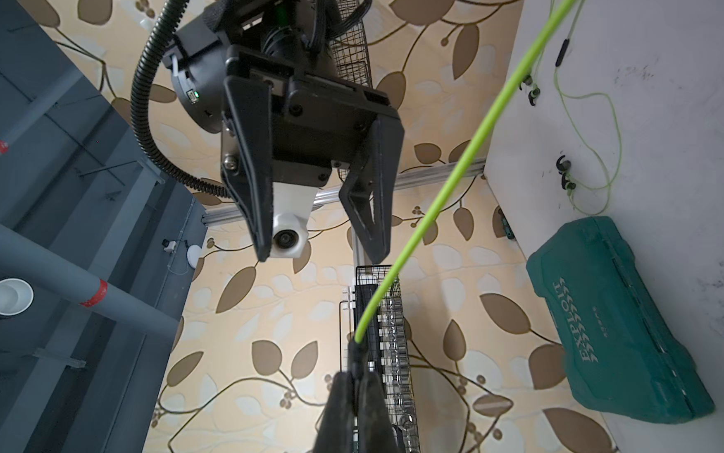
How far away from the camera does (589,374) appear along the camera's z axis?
41.8 cm

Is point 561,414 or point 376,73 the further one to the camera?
point 376,73

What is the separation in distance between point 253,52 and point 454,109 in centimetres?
72.3

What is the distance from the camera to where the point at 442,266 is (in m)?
0.734

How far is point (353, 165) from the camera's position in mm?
206

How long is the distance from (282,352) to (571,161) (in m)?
0.691

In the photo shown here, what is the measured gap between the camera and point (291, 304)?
0.730 m

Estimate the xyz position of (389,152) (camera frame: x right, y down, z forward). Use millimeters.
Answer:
(16, -42, 172)

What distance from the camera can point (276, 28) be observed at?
0.180 meters

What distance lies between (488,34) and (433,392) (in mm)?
741

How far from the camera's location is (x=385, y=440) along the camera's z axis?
6.5cm

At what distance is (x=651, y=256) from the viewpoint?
35.3cm

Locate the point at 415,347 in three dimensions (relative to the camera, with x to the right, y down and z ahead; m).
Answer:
(0.121, 0.258, 0.628)

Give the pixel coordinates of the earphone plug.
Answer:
[356, 351]

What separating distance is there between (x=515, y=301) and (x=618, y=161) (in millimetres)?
367

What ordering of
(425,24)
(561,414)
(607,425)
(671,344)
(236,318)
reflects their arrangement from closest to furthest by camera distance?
(671,344)
(607,425)
(561,414)
(425,24)
(236,318)

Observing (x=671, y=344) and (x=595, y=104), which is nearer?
(x=671, y=344)

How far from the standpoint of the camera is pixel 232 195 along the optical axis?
0.171 meters
